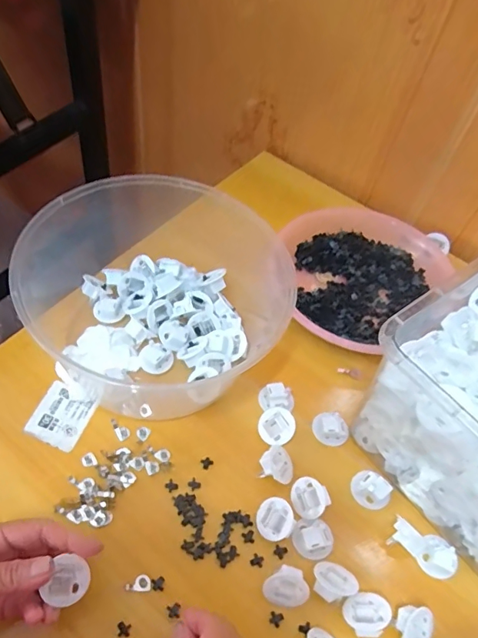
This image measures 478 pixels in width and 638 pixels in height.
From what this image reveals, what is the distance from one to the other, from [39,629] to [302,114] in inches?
24.53

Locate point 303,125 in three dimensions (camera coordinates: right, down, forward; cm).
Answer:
(7.6, -23.7, 65.2)

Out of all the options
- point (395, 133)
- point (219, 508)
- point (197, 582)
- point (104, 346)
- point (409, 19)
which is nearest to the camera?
point (197, 582)

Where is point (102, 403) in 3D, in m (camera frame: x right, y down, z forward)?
(-0.124, 0.078, 0.408)

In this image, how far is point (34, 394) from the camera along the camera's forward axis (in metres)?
0.412

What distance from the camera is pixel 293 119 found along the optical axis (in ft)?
2.141

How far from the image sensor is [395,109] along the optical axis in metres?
0.573

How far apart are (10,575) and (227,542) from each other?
0.164 metres

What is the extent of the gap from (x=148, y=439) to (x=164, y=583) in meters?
0.118

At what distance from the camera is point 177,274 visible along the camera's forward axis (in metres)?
0.494

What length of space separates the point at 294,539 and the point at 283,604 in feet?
0.158

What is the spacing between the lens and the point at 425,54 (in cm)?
52.3

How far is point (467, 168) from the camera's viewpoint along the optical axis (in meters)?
0.560

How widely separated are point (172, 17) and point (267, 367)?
0.511 meters

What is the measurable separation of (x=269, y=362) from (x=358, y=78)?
0.342 metres

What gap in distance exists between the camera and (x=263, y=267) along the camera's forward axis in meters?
0.481

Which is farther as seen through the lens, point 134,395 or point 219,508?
point 134,395

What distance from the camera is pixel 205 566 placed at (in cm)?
34.3

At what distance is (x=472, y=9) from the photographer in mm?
481

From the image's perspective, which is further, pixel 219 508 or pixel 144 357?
pixel 144 357

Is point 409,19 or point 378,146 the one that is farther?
point 378,146

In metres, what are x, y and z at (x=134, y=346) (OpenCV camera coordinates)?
(-0.103, 0.030, 0.450)

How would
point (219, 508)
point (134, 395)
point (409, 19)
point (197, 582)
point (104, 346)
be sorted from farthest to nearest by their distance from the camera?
point (409, 19) > point (104, 346) > point (134, 395) > point (219, 508) > point (197, 582)
